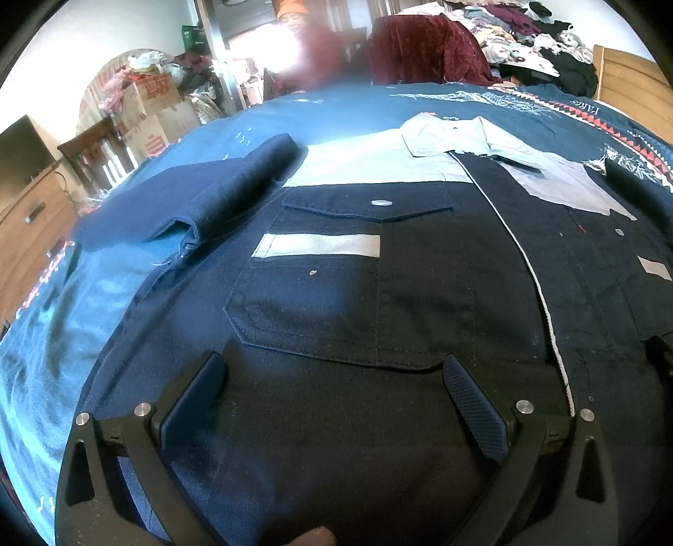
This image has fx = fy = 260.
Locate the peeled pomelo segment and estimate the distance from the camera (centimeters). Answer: I can't spot any peeled pomelo segment.
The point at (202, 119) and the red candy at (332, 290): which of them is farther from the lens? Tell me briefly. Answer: I don't see a red candy.
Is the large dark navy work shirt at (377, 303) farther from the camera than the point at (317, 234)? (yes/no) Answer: no
